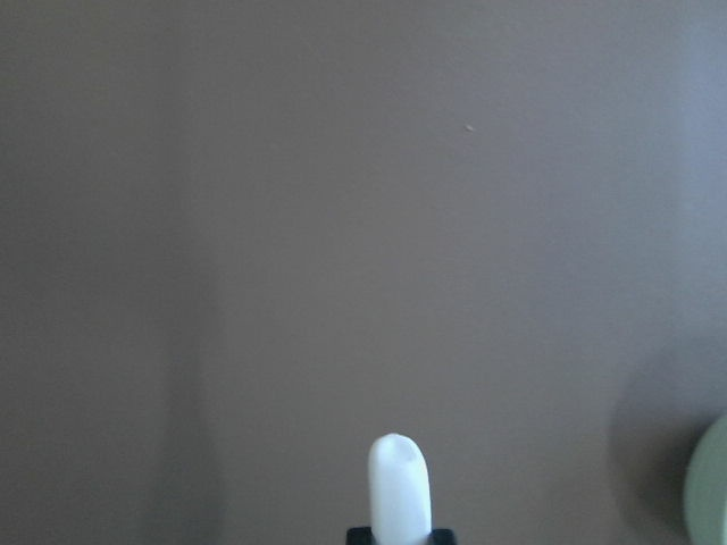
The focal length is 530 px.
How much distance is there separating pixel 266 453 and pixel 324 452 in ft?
0.100

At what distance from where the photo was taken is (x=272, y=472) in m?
0.275

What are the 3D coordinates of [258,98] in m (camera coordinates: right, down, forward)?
(-0.055, -0.093, 0.278)

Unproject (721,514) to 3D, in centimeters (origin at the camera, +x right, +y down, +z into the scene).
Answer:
(17.9, 12.0, 26.1)

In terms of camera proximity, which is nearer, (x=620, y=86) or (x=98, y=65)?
(x=98, y=65)

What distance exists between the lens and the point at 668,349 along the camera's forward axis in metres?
0.321

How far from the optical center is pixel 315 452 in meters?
0.280

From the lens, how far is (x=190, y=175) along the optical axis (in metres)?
0.271

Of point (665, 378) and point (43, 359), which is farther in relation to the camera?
point (665, 378)

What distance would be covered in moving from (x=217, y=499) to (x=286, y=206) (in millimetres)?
156

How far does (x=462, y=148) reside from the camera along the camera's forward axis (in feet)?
0.981

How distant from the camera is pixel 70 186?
10.21 inches

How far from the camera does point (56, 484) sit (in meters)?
0.256

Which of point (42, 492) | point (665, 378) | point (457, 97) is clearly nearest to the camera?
point (42, 492)

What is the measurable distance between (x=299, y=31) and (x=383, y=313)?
0.522ft

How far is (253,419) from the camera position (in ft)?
0.900

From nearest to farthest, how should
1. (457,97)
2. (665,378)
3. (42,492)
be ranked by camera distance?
1. (42,492)
2. (457,97)
3. (665,378)

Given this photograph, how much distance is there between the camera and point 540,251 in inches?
12.07

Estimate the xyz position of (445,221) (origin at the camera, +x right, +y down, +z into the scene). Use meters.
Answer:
(0.046, -0.030, 0.296)

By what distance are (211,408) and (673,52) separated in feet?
1.131

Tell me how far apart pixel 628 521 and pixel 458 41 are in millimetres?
300

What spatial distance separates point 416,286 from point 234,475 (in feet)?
0.452

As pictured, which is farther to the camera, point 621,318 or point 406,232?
point 621,318
